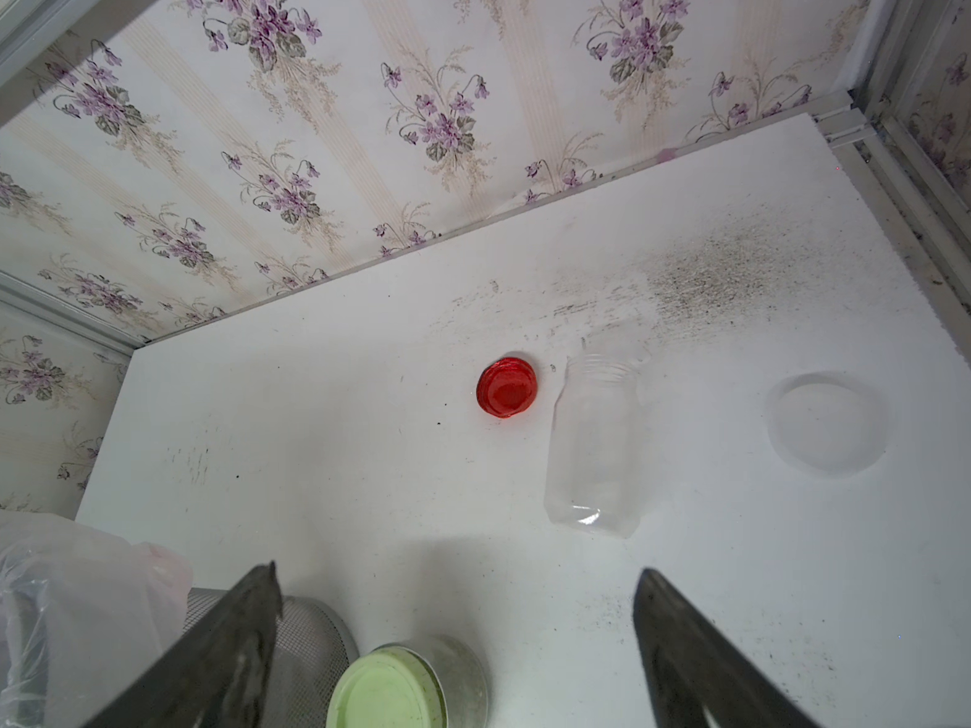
[request] If this scene were split into depth-ordered layers for compositing, would the layer for the red lid sit above the layer for the green-lidded jar? Return JSON.
[reply] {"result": "no"}
[request] Would an on-camera flash light the green-lidded jar less strongly than the red lid? Return JSON.
[reply] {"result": "no"}
